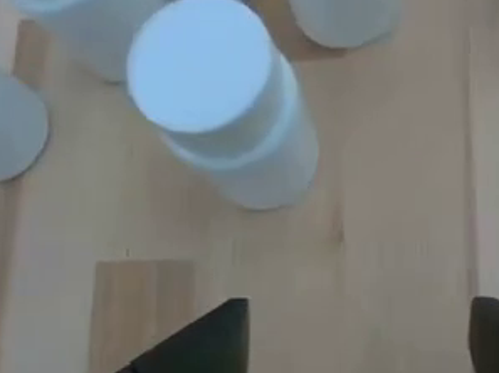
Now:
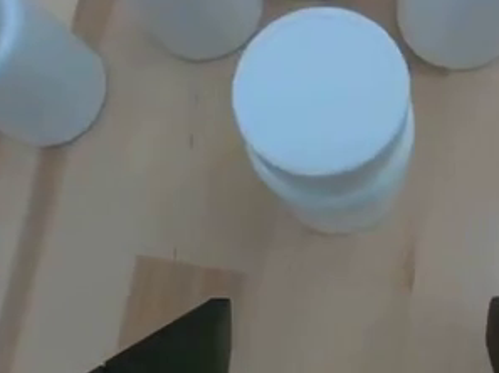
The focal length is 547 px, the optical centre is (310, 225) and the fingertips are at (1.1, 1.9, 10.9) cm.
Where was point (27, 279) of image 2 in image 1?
[0, 306]
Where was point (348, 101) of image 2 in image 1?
[223, 65]
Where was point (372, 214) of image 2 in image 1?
[288, 180]
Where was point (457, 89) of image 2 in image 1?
[356, 66]
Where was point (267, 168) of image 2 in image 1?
[174, 141]
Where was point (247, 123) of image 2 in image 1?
[143, 100]
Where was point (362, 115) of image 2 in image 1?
[236, 73]
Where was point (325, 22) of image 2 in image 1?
[196, 5]
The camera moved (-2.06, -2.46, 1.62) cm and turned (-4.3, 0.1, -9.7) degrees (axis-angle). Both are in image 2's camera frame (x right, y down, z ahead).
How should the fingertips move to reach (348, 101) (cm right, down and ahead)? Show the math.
Match in image 1: (223, 65)
Lens distortion: small
Corrected for the turn = (223, 65) rotated by (4.3, -0.1, 9.7) degrees = (252, 7)
Shift in x = 252 - 348 = -96 px
Pixels from centre = 252 - 310 = -58 px
Depth = (focal length * move right - pixels from centre * move ahead) / shift = (547 * (-2.06) - (-58) * 1.62) / (-96) = (-1126.82 - (-93.96)) / (-96) = -1032.86 / (-96) = 10.8 cm
Right of the camera = (x - centre x) * depth / focal length = (348 - 310) * 10.8 / 547 = 0.8 cm
Down from the camera = (y - centre y) * depth / focal length = (101 - 225) * 10.8 / 547 = -2.4 cm
Offset = (right, down, depth) - fingertips = (0.8, -2.4, 10.8) - (1.1, 1.9, 10.9) = (-0.3, -4.3, -0.1) cm
Would the fingertips close on that exact spot? no
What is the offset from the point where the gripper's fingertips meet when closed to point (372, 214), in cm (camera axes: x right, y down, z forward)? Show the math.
Match in image 1: (288, 180)
Lens distortion: small
Corrected for the turn = (288, 180) rotated by (4.3, -0.1, 9.7) degrees = (298, 135)
Shift in y = 135 - 214 = -79 px
Pixels from centre = 135 - 225 = -90 px
Depth = (focal length * move down - pixels from centre * move ahead) / shift = (547 * (-2.46) - (-90) * 1.62) / (-79) = (-1345.62 - (-145.8)) / (-79) = -1199.82 / (-79) = 15.2 cm
Right of the camera = (x - centre x) * depth / focal length = (372 - 310) * 15.2 / 547 = 1.7 cm
Down from the camera = (y - centre y) * depth / focal length = (214 - 225) * 15.2 / 547 = -0.3 cm
Offset = (right, down, depth) - fingertips = (1.7, -0.3, 15.2) - (1.1, 1.9, 10.9) = (0.6, -2.2, 4.3) cm
Would the fingertips close on that exact spot? no
